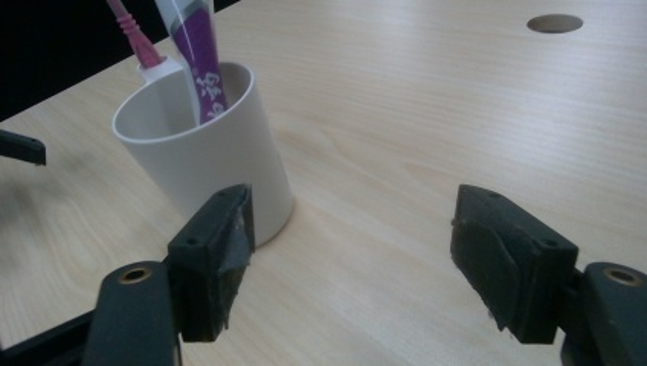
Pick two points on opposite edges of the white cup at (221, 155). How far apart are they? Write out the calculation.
Physical span ≈ 6.5 cm
Opposite edges: (152, 178), (271, 140)
Span in pixels = √((271 − 152)² + (178 − 140)²) = 125 px
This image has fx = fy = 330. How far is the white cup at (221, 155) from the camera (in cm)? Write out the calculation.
Distance from the camera = focal length × physical span / span in pixels = 330 × 6.5 / 125 = 17.2 cm
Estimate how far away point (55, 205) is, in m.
0.294
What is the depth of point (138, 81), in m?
0.453
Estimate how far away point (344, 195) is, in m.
0.233
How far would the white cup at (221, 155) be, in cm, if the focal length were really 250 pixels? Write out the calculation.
Distance from the camera = focal length × physical span / span in pixels = 250 × 6.5 / 125 = 13.0 cm
